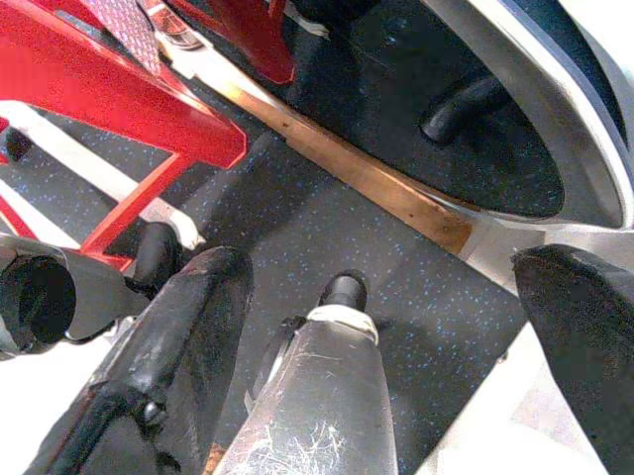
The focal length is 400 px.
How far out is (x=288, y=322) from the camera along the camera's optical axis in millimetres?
302

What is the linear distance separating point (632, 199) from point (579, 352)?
157mm

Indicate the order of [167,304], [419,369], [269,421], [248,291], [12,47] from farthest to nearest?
1. [419,369]
2. [12,47]
3. [269,421]
4. [248,291]
5. [167,304]

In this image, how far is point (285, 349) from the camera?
10.71 inches

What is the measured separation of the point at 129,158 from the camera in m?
0.765

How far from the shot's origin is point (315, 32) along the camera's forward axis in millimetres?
600

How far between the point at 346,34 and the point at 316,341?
1.614ft

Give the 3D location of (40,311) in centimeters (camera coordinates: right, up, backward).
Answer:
(-24.7, -7.0, -35.4)

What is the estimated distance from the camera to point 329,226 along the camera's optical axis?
664mm

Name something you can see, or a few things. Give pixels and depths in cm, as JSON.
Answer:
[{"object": "floor", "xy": [327, 227], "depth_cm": 66.5}]

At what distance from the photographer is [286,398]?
0.166m

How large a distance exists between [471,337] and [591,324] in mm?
606

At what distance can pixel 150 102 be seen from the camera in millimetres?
450

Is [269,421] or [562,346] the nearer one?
[562,346]

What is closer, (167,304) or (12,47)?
(167,304)

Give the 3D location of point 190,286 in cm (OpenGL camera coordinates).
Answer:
(-2.3, -1.0, -7.2)

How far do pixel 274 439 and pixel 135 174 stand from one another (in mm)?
732

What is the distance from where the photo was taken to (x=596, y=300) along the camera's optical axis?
0.072 metres
